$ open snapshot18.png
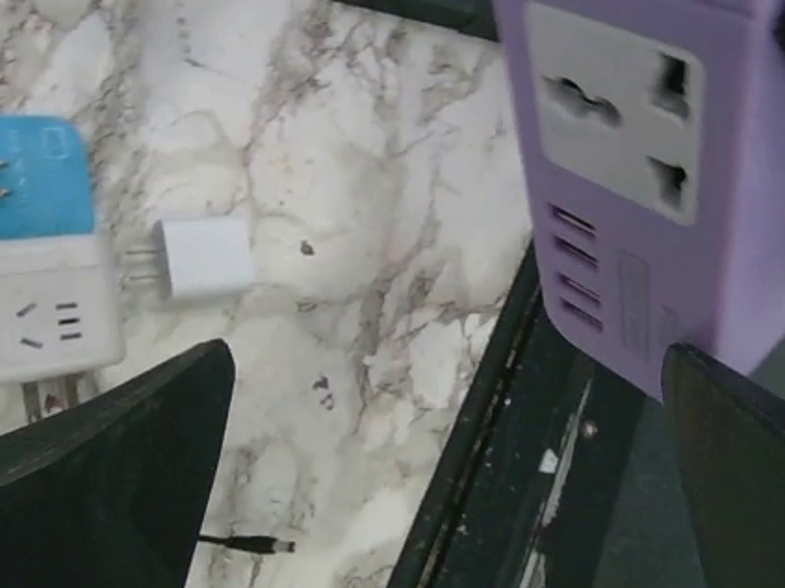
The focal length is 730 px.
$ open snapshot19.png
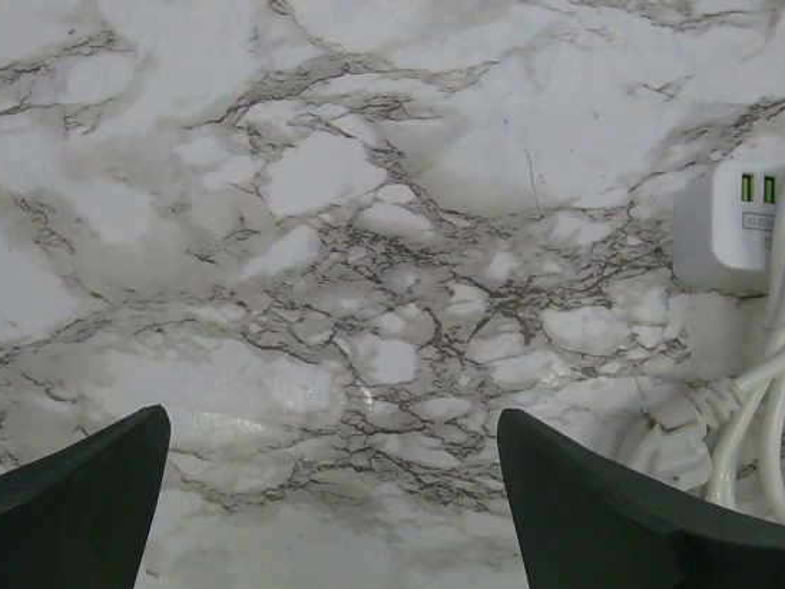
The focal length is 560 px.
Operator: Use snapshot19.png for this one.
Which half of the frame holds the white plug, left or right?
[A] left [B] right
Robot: B
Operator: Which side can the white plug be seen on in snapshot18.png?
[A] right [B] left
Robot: B
